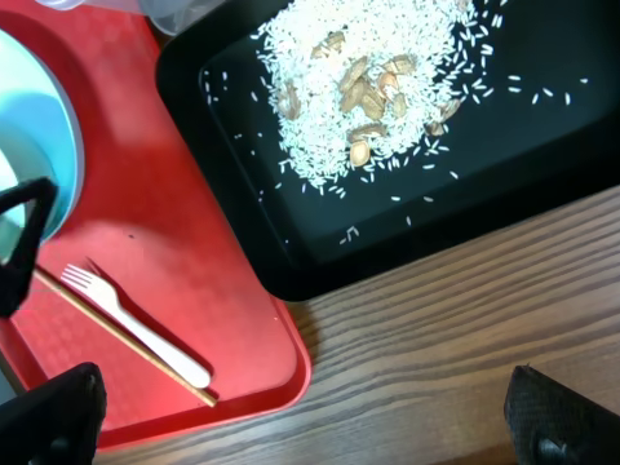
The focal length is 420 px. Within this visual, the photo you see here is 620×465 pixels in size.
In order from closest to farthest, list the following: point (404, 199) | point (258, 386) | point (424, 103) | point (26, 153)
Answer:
point (424, 103) < point (404, 199) < point (26, 153) < point (258, 386)

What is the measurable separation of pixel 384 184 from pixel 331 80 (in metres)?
0.08

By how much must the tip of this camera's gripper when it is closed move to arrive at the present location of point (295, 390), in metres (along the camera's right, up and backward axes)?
(-0.011, -0.094, -0.246)

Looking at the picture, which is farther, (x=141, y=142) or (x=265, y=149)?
(x=141, y=142)

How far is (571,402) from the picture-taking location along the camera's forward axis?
74 millimetres

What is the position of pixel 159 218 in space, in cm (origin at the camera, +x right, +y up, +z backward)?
(-12.1, 1.1, -33.4)

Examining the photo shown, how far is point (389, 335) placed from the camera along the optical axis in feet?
1.05

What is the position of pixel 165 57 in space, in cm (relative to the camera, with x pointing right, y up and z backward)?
(-8.8, 10.7, -25.4)

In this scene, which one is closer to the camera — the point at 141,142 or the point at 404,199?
the point at 404,199

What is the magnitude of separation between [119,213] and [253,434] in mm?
230

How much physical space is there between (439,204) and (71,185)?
10.99 inches

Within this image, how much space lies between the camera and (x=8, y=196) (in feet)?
0.78

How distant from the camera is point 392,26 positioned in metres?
0.25

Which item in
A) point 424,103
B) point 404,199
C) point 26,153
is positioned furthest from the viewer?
point 26,153

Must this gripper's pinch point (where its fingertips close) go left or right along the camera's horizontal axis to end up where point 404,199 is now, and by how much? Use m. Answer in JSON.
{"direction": "right", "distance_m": 0.066}

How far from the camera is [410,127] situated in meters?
0.27

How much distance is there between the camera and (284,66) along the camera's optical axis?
275mm

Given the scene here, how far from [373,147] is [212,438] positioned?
1.009ft

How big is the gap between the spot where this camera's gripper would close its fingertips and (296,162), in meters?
0.22

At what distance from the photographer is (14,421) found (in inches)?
2.61

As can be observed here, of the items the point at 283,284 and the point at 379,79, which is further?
the point at 283,284

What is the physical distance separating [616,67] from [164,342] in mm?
376

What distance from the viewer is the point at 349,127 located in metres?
0.28

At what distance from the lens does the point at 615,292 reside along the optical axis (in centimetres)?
27.5

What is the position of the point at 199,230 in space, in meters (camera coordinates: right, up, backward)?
(-0.087, 0.002, -0.329)

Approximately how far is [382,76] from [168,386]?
323 mm

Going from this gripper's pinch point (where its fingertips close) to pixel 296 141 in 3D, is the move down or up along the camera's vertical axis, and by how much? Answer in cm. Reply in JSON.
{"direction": "up", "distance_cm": 9.7}
